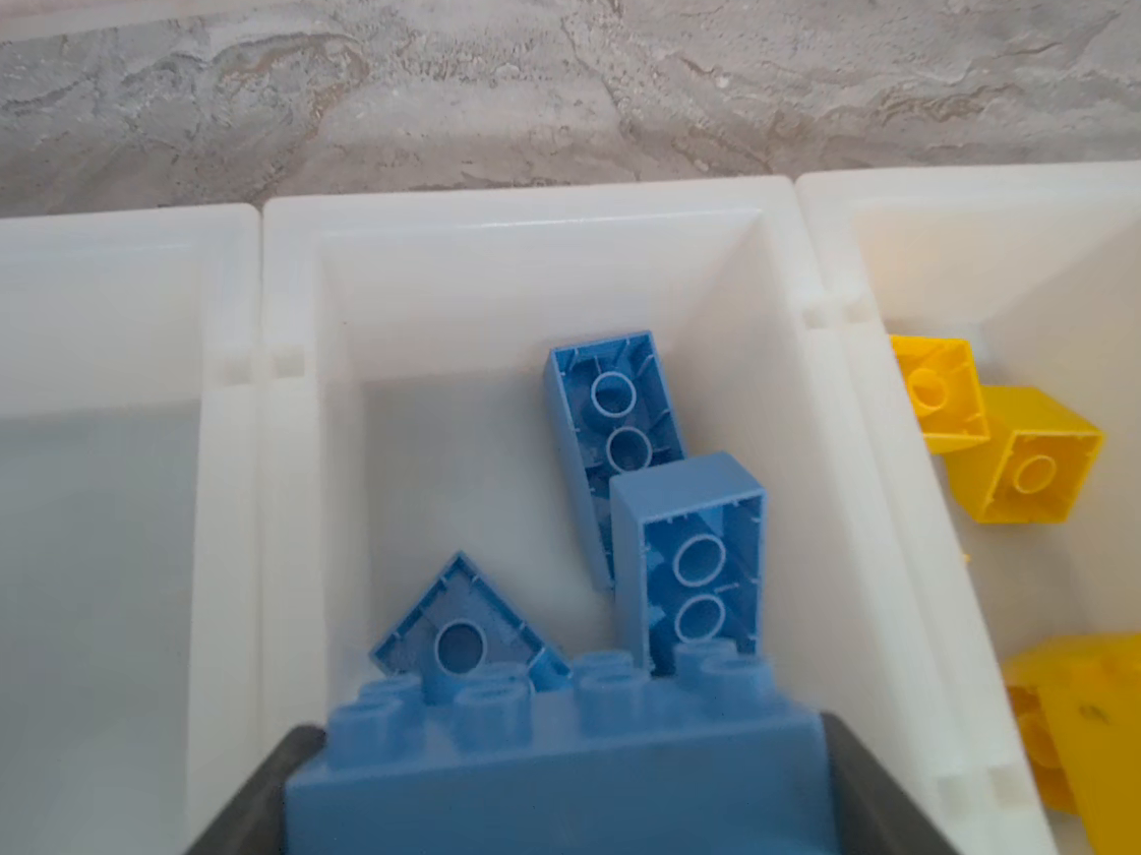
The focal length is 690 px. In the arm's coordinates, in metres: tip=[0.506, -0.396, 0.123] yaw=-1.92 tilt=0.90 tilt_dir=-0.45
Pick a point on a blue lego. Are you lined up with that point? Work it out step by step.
Blue lego: pixel (562, 806)
Going straight down, the gripper lands at: (556, 767)
Offset right in the image ≈ -0.002 m
Offset up in the image ≈ -0.002 m
Image right, in the arm's axes = (cos(yaw), sin(yaw)) = (cos(-1.92), sin(-1.92)) = (-0.342, -0.940)
Image up, in the arm's axes = (-sin(yaw), cos(yaw)) = (0.940, -0.342)
Move = offset right · image right + offset up · image up = -0.002 · (-0.342, -0.940) + (-0.002) · (0.940, -0.342) = (-0.001, 0.003) m
Target = tip + move = (0.506, -0.396) + (-0.001, 0.003) = (0.505, -0.393) m
Distance to move = √((-0.001)² + 0.003²) = 0.003 m
Lined up (within 0.02 m)? 0.003 < 0.02, so yes
